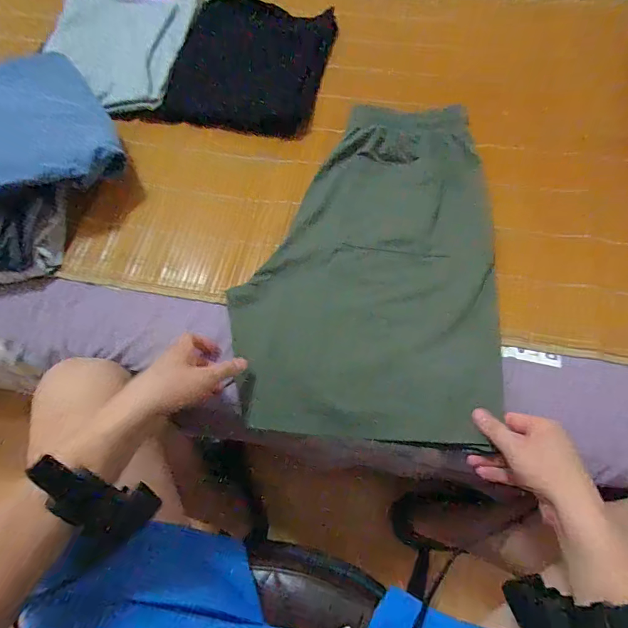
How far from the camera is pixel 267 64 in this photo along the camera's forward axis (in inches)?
28.66

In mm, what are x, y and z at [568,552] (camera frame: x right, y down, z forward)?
(216, 203, 340)

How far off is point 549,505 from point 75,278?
0.631 m

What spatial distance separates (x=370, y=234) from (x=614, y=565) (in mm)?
435

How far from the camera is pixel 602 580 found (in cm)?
31.2

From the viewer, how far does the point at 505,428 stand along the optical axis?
427 mm

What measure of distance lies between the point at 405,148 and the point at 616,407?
0.443 meters

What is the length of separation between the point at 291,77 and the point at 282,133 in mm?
98

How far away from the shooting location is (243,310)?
1.695ft

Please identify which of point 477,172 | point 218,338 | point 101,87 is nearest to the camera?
point 218,338

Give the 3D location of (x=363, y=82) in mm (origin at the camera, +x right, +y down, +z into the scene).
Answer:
(92, -432, 745)

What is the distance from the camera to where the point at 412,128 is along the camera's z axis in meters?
0.610

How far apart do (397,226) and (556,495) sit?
0.376 meters

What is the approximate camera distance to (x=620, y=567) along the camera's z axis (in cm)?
30.9

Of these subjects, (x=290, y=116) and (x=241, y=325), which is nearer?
(x=241, y=325)

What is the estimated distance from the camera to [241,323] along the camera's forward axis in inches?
20.33

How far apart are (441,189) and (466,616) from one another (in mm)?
540

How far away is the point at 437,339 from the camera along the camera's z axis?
1.698ft

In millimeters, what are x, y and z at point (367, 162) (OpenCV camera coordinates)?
(81, -231, 610)

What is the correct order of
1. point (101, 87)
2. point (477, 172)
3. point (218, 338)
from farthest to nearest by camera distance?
point (101, 87) > point (477, 172) > point (218, 338)

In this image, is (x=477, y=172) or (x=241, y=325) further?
(x=477, y=172)

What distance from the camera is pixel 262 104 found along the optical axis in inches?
28.81

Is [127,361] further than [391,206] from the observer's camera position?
No
